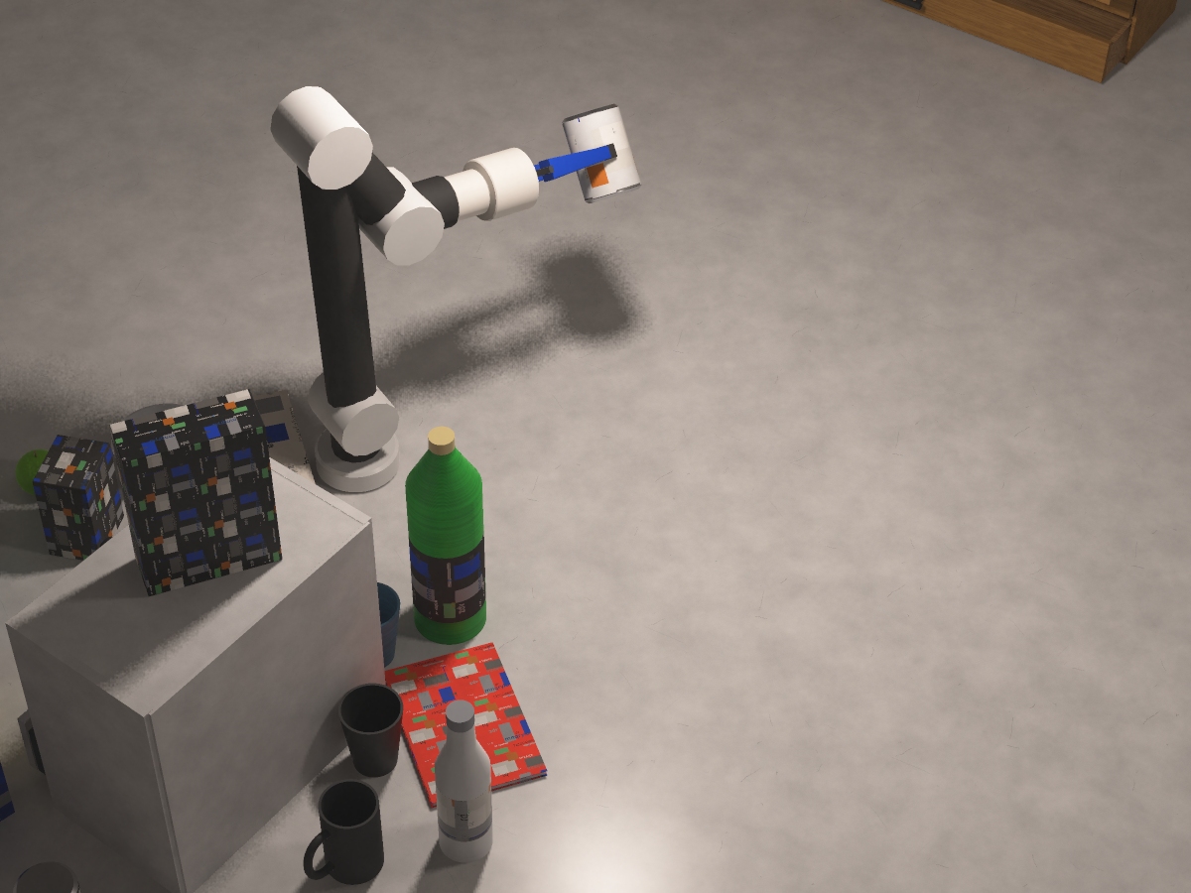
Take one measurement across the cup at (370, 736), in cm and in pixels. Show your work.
Real size ≈ 10.5 cm
Opposite edges: (370, 684), (370, 776)
Apparent size = 776 − 684 = 92 px
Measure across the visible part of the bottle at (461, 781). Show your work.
Real size ≈ 5.8 cm
Opposite edges: (436, 782), (490, 780)
Apparent size = √((490 − 436)² + (782 − 780)²) = 54 px
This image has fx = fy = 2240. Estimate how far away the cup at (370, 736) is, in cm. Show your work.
Distance from the camera = focal length × real size / apparent size = 2240 × 10.5 / 92 = 255.7 cm
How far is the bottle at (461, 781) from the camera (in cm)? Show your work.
Distance from the camera = focal length × real size / apparent size = 2240 × 5.8 / 54 = 240.6 cm
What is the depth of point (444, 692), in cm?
262.8
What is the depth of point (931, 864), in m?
2.48
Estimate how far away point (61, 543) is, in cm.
276.3
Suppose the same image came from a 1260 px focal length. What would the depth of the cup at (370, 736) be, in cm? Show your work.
Distance from the camera = focal length × real size / apparent size = 1260 × 10.5 / 92 = 143.8 cm
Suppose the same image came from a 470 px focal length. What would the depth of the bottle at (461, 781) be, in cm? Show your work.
Distance from the camera = focal length × real size / apparent size = 470 × 5.8 / 54 = 50.5 cm
